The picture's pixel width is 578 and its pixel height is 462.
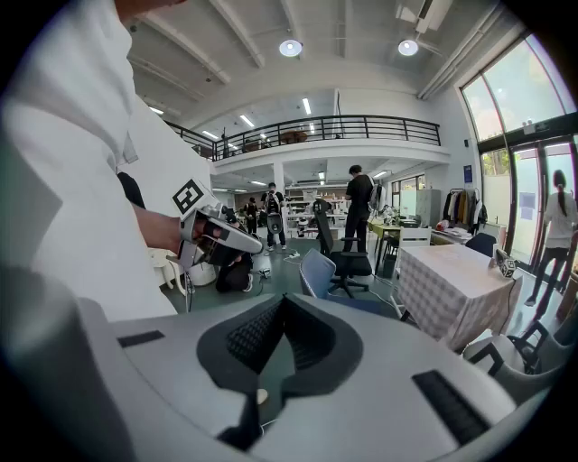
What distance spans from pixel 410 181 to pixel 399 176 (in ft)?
1.743

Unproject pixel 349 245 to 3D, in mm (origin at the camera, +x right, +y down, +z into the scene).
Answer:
(808, 210, 1704)

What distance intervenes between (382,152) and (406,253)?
11.733 feet

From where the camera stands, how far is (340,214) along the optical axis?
3754 mm

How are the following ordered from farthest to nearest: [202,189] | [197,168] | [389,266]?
[197,168] → [389,266] → [202,189]

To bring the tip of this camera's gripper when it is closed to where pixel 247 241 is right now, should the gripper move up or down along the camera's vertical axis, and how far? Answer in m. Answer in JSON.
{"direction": "up", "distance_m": 0.034}

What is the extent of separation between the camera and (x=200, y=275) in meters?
1.753

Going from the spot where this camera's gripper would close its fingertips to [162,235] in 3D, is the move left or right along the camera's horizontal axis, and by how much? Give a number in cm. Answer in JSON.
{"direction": "left", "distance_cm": 24.1}

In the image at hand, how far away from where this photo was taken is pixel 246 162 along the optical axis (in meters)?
4.082

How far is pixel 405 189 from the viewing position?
15.910ft

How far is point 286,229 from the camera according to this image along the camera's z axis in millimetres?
4359

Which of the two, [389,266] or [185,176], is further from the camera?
[185,176]

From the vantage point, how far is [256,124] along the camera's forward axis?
4480 mm

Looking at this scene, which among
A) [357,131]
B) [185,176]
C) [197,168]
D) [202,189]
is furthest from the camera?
[357,131]

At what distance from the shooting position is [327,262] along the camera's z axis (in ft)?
2.962

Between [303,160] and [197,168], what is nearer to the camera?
[197,168]

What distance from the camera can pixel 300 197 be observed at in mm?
4094

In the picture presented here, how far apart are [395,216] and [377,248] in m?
1.269

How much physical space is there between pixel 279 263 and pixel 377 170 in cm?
515.3

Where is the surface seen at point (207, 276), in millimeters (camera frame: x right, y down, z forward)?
(-1202, 699, 1823)

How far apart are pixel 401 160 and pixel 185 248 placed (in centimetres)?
554.1

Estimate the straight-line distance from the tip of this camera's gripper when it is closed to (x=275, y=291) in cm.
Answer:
182.0

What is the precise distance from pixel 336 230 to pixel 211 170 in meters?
4.785

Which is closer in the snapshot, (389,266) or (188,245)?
(188,245)

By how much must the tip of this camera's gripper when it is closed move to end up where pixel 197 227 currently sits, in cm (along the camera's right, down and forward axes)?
(-15.3, -5.7, 11.1)

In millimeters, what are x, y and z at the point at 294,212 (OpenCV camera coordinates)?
(234, -562, 4361)

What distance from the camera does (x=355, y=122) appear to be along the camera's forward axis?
3.084 m
